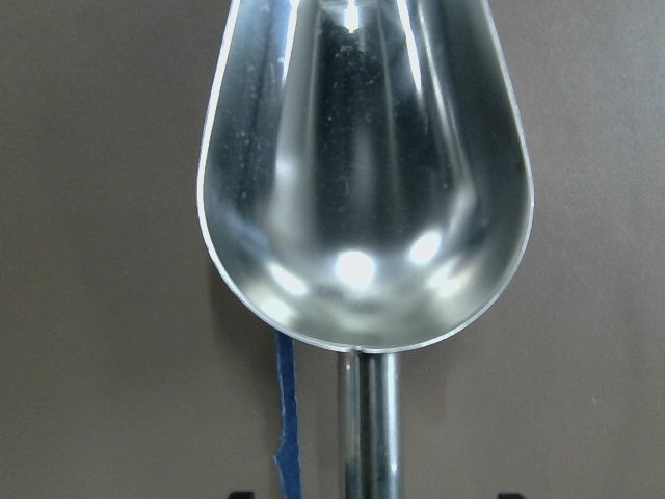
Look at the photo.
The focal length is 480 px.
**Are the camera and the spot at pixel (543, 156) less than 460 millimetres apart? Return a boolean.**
True

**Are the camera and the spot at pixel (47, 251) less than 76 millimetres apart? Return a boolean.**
False

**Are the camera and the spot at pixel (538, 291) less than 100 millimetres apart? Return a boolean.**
False

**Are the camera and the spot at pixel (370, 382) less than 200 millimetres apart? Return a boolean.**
True

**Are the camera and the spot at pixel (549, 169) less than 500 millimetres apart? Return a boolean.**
True

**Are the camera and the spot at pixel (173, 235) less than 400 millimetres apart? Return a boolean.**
True

